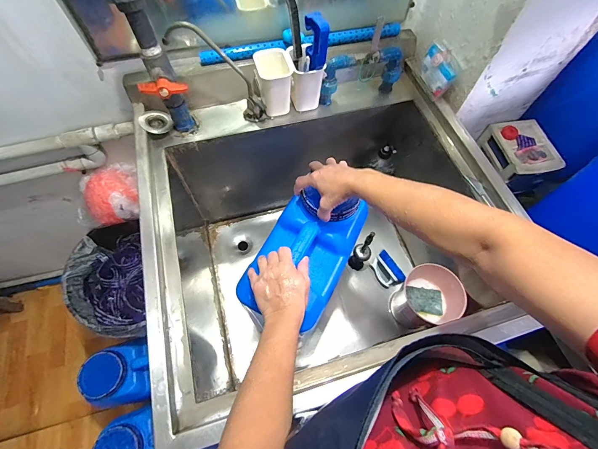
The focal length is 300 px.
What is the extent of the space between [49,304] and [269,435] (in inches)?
55.31

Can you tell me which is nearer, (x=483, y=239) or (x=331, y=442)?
(x=331, y=442)

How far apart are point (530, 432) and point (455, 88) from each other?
0.718 metres

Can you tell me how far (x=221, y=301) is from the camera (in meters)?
0.884

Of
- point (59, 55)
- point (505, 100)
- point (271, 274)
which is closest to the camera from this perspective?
point (271, 274)

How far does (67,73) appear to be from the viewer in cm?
65.0

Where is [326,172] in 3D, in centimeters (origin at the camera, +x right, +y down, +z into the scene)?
(4.7, -8.9, 51.7)

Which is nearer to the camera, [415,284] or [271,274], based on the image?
[271,274]

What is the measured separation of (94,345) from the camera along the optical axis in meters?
1.240

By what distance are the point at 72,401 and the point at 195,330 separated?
0.690m

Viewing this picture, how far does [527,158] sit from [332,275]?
0.612 meters

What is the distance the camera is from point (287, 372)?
0.395 m

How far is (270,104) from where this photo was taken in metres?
0.670

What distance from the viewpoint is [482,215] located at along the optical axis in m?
0.338

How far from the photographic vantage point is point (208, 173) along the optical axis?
973mm

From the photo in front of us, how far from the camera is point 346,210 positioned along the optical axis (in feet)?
1.906

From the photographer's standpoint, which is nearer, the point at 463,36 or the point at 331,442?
the point at 331,442

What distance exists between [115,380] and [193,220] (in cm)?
50.6

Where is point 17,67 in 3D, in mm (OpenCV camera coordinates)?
(-562, -314, 606)

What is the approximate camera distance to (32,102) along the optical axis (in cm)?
66.6

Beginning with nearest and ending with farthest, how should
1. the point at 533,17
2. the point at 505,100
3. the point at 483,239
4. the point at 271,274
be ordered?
the point at 483,239 → the point at 271,274 → the point at 533,17 → the point at 505,100

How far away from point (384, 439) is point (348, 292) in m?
0.698

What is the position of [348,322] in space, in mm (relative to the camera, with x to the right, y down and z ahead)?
(145, 288, 887)
